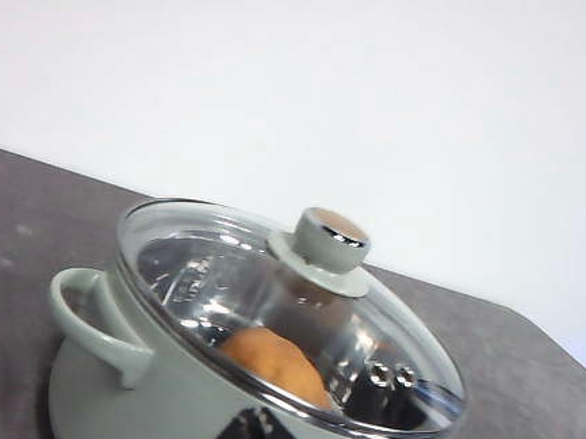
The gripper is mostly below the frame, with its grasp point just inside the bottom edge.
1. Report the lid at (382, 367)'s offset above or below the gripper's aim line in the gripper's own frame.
128 mm down
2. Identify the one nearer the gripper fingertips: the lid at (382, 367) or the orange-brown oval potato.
the orange-brown oval potato
